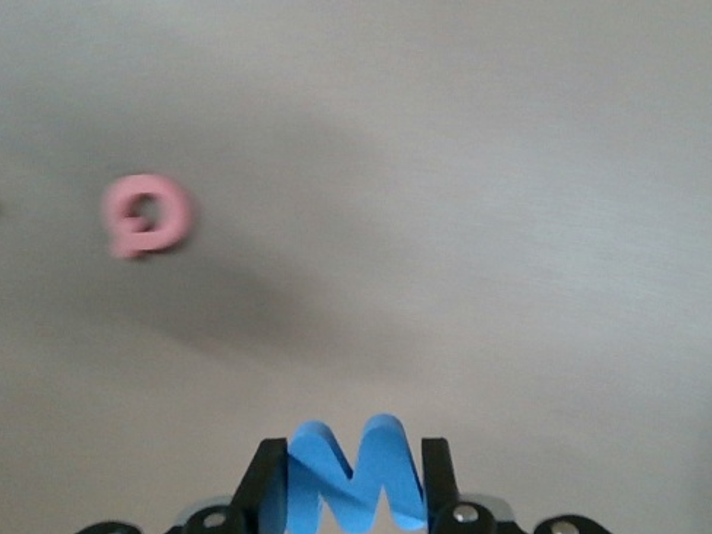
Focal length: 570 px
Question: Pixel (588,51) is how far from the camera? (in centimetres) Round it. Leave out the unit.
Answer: 24

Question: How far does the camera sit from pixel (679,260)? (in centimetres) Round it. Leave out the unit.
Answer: 25

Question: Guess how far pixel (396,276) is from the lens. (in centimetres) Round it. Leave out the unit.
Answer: 25

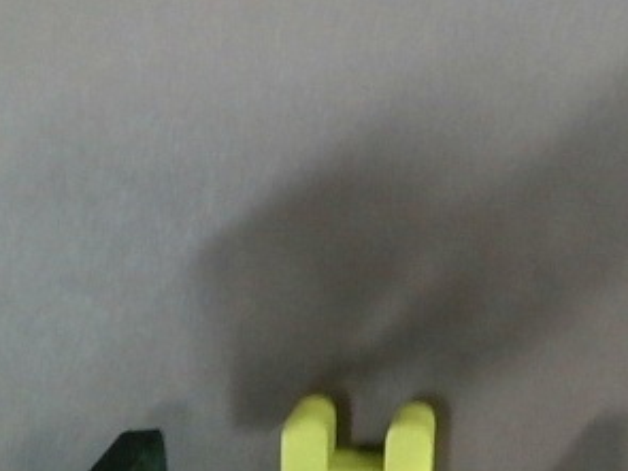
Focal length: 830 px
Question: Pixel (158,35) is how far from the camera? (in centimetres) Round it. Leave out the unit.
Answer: 16

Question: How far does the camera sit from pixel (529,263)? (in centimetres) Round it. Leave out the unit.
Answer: 16

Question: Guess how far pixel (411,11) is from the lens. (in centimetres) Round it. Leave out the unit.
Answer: 15

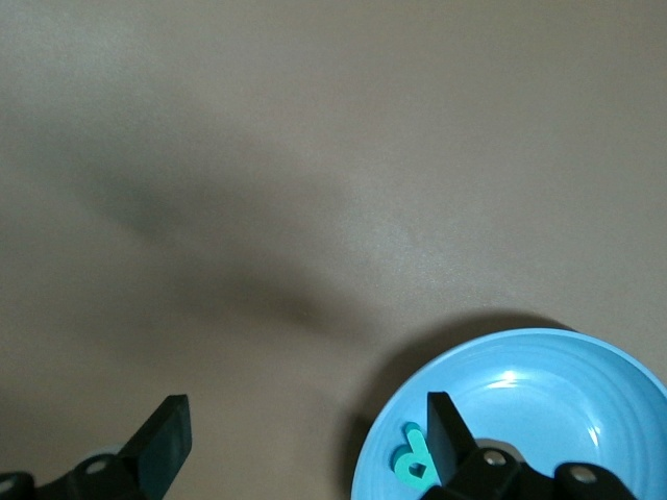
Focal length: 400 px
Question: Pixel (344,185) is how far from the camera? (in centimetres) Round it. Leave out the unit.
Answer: 23

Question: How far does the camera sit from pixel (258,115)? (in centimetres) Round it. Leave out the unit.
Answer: 22

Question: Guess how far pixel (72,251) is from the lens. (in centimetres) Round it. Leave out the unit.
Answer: 22

